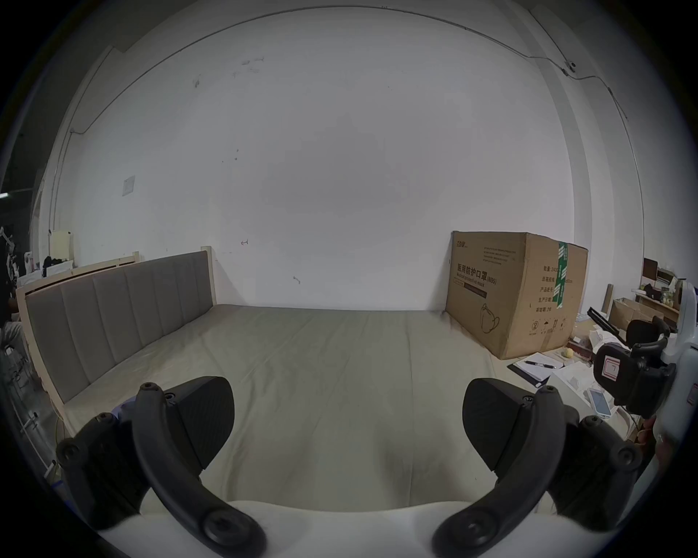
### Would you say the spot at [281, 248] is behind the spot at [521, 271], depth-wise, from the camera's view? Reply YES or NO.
YES

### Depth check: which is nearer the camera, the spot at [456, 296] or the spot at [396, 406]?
Comparing the spot at [456, 296] with the spot at [396, 406], the nearer to the camera is the spot at [396, 406].

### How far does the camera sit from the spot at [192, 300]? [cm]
The spot at [192, 300] appears at a camera distance of 94.4cm.

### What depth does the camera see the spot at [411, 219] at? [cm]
In this image, the depth of the spot at [411, 219] is roughly 112.6cm.

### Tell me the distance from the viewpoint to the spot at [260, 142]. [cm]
The distance between the lens and the spot at [260, 142] is 101.8cm.

